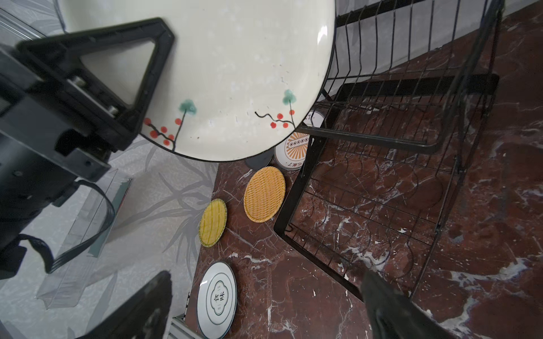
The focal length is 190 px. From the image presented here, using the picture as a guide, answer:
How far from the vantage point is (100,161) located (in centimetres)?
11.3

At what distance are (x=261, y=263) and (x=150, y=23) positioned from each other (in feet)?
1.820

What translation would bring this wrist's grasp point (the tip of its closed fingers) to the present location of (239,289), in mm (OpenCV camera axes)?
(-73, 286, 483)

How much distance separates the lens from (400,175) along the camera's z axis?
1.329 feet

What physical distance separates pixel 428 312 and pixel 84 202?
0.907 meters

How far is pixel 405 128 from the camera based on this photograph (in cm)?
43.0

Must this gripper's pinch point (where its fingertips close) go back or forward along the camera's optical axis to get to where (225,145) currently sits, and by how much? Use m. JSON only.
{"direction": "forward", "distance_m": 0.094}

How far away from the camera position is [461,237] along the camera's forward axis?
31.6 cm

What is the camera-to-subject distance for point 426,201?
14.26 inches

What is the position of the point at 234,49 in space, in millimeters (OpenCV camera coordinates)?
(-26, -96, 161)

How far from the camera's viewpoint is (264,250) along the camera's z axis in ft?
1.859

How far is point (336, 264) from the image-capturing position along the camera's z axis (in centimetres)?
42.5

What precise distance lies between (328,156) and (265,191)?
22.8 centimetres

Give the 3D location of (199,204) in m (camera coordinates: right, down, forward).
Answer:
(-0.310, 0.151, 0.912)

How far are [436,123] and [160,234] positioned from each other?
92.1cm

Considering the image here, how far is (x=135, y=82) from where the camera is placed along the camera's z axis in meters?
0.137

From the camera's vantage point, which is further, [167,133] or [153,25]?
[167,133]

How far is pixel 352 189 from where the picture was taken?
46.2cm

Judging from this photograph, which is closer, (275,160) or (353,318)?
(353,318)

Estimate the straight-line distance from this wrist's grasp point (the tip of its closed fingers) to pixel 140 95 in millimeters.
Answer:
138

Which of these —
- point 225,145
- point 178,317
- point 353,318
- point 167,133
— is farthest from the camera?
point 178,317

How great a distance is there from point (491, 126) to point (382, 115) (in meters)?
0.184

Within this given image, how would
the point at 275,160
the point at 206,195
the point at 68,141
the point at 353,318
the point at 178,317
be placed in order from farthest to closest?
the point at 206,195 → the point at 178,317 → the point at 275,160 → the point at 353,318 → the point at 68,141

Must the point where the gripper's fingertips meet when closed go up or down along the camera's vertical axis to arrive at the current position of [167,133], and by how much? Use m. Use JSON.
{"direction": "up", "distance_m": 0.080}

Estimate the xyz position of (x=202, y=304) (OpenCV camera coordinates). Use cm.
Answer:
(-20.8, 42.2, 64.4)

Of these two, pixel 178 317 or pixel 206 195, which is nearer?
pixel 178 317

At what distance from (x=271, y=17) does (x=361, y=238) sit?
1.355 feet
